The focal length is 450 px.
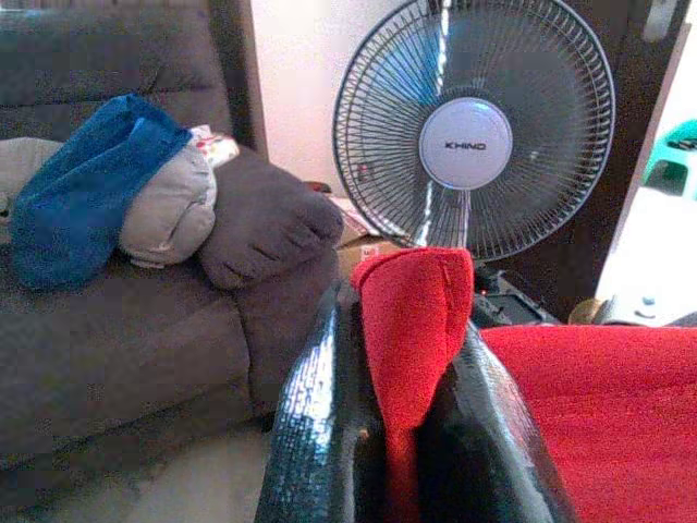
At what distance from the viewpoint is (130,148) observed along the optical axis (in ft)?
2.55

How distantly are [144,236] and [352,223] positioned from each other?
47.1cm

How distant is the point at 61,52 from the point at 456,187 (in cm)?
102.4

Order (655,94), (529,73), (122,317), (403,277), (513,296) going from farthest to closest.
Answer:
1. (655,94)
2. (513,296)
3. (122,317)
4. (529,73)
5. (403,277)

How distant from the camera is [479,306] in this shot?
0.78 meters

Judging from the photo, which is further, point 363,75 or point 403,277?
point 363,75

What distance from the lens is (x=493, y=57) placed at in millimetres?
526

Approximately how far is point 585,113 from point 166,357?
754 mm

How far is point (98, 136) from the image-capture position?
2.629 ft

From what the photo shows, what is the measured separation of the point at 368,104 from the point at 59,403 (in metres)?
0.68

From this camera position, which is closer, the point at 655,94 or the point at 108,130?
the point at 108,130

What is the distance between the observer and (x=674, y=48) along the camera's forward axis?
3.295 ft

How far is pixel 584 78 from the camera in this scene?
0.52 m

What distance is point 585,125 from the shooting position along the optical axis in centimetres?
54.3

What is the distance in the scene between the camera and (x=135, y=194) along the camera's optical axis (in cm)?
80.3

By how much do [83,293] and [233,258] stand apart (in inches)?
10.73

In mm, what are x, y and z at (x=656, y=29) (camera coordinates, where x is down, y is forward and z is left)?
(-553, 1033, -727)

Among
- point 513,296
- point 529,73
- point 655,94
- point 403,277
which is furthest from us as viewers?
point 655,94

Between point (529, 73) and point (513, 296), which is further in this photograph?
point (513, 296)

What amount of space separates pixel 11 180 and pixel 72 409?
0.49 m

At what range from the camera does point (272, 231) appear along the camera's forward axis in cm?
81.2

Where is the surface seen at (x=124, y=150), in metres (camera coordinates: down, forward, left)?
(-0.197, 0.771, 0.405)

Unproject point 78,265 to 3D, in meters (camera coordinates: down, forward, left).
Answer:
(0.007, 0.764, 0.482)
